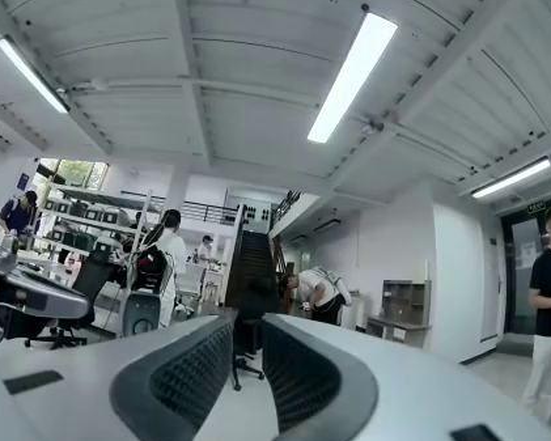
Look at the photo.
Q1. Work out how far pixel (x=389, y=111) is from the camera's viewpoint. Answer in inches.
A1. Roughly 72.2 inches.

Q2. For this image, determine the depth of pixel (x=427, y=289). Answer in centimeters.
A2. Roughly 233.6 centimeters.

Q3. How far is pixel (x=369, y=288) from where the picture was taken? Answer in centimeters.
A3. Roughly 361.6 centimeters.

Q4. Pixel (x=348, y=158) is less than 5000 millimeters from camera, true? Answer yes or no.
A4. Yes.

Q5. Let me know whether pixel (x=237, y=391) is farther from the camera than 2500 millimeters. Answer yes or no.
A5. No.

